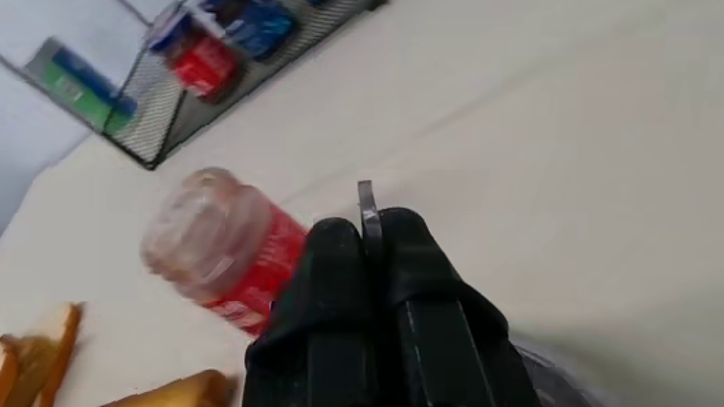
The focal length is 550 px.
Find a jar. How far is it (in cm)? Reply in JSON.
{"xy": [225, 246], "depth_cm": 22.2}
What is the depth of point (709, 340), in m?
0.15
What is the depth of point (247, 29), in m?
0.48
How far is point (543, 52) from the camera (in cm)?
26.8
